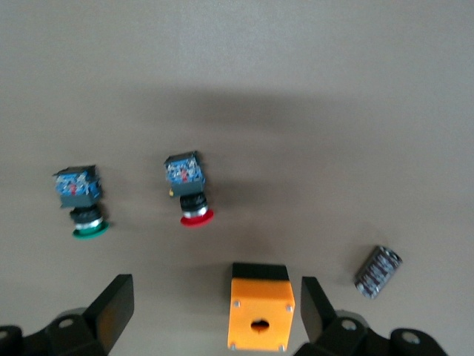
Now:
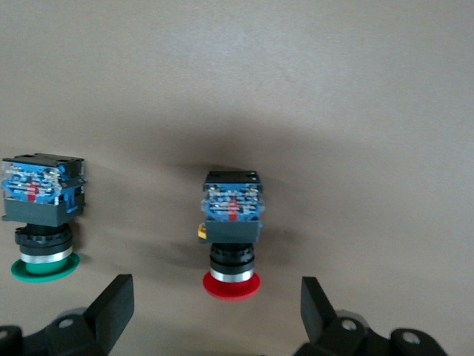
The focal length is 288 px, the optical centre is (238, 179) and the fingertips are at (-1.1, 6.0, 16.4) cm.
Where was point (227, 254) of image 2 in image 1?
[187, 201]
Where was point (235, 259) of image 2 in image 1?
[193, 203]
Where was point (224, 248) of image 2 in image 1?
[185, 198]
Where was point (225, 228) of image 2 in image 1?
[182, 186]
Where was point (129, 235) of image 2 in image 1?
[134, 204]
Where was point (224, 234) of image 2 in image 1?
[183, 190]
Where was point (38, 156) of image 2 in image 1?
[70, 169]
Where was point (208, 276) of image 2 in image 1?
[183, 216]
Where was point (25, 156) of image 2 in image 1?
[63, 171]
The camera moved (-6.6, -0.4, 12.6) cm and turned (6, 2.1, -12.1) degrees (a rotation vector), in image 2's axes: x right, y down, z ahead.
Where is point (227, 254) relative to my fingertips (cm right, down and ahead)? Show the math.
Match in image 1: (187, 201)
Lens distortion: small
Without the rotation = (187, 201) rotated by (-6, -2.1, 12.1) degrees = (169, 219)
Disparity in x = 169 - 227 = -58 px
Pixels from centre = 169 - 238 = -69 px
Depth = (focal length * move right - pixels from centre * move ahead) / disparity = (288 * (-6.6) - (-69) * 12.6) / (-58) = (-1900.8 - (-869.4)) / (-58) = -1031.4 / (-58) = 17.8 cm
Right of the camera = (x - centre x) * depth / focal length = (227 - 238) * 17.8 / 288 = -0.7 cm
Down from the camera = (y - centre y) * depth / focal length = (254 - 179) * 17.8 / 288 = 4.6 cm
Offset = (right, down, depth) - fingertips = (-0.7, 4.6, 17.8) - (-1.1, 6.0, 16.4) = (0.4, -1.4, 1.4) cm
Between the fingers? no
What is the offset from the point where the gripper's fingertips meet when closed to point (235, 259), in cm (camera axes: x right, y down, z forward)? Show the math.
Match in image 1: (193, 203)
Lens distortion: small
Without the rotation = (193, 203) rotated by (-6, -2.1, 12.1) degrees = (174, 222)
Disparity in x = 174 - 235 = -61 px
Pixels from centre = 174 - 238 = -64 px
Depth = (focal length * move right - pixels from centre * move ahead) / disparity = (288 * (-6.6) - (-64) * 12.6) / (-61) = (-1900.8 - (-806.4)) / (-61) = -1094.4 / (-61) = 17.9 cm
Right of the camera = (x - centre x) * depth / focal length = (235 - 238) * 17.9 / 288 = -0.2 cm
Down from the camera = (y - centre y) * depth / focal length = (259 - 179) * 17.9 / 288 = 5.0 cm
Offset = (right, down, depth) - fingertips = (-0.2, 5.0, 17.9) - (-1.1, 6.0, 16.4) = (0.9, -1.0, 1.5) cm
Between the fingers? no
